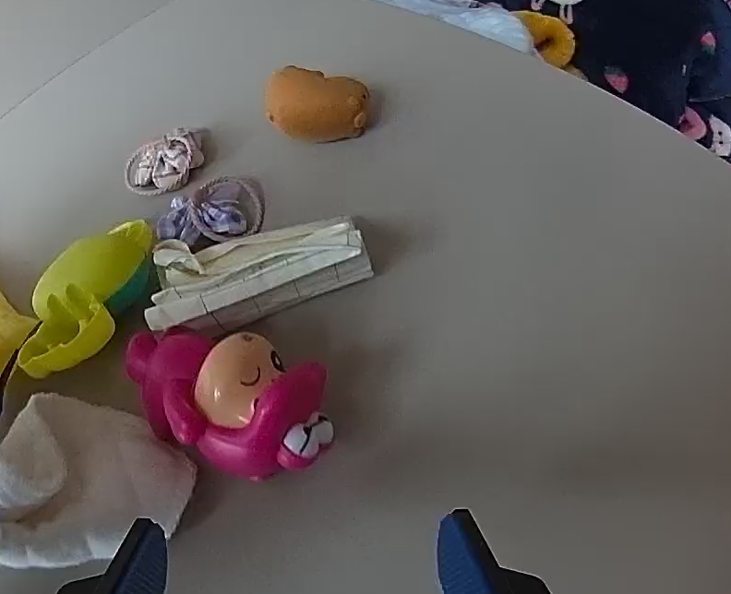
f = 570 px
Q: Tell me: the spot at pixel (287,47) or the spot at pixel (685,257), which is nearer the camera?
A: the spot at pixel (685,257)
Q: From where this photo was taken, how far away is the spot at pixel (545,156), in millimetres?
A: about 229 millimetres
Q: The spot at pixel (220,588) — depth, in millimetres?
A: about 149 millimetres
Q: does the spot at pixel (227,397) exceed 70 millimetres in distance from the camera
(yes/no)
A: yes
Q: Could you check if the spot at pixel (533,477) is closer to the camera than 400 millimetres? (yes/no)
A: yes
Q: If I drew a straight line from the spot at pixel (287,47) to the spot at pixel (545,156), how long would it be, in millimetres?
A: about 168 millimetres
